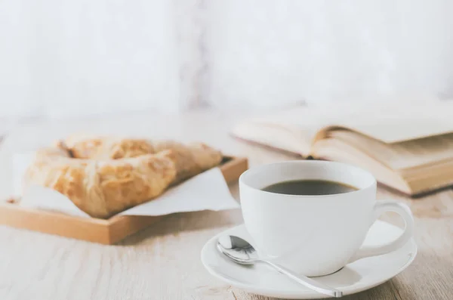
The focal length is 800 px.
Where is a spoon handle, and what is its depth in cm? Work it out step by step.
Position in the image: (306, 281)
Edges: (261, 261), (340, 296)
Size in pixels = sqrt((340 - 261)^2 + (296 - 261)^2) = 86 px
True size: about 5.3 cm
Distance = focal length * true size / size in pixels = 800 * 5.3 / 86 = 49.3 cm
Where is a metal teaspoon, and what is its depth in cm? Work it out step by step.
Position in the image: (251, 258)
Edges: (218, 241), (340, 295)
Size in pixels = sqrt((340 - 218)^2 + (295 - 241)^2) = 133 px
True size: about 9.1 cm
Distance = focal length * true size / size in pixels = 800 * 9.1 / 133 = 54.7 cm
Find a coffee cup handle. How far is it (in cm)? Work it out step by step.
Position in the image: (398, 240)
Edges: (349, 262), (406, 205)
Size in pixels = sqrt((406 - 349)^2 + (262 - 205)^2) = 81 px
True size: about 5.3 cm
Distance = focal length * true size / size in pixels = 800 * 5.3 / 81 = 52.3 cm
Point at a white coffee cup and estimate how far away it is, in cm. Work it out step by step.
Position in the image: (315, 216)
Edges: (242, 207), (413, 228)
Size in pixels = sqrt((413 - 242)^2 + (228 - 207)^2) = 172 px
True size: about 11.0 cm
Distance = focal length * true size / size in pixels = 800 * 11.0 / 172 = 51.2 cm
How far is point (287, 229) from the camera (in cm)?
50.5
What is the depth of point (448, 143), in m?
0.795
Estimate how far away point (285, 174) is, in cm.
56.6
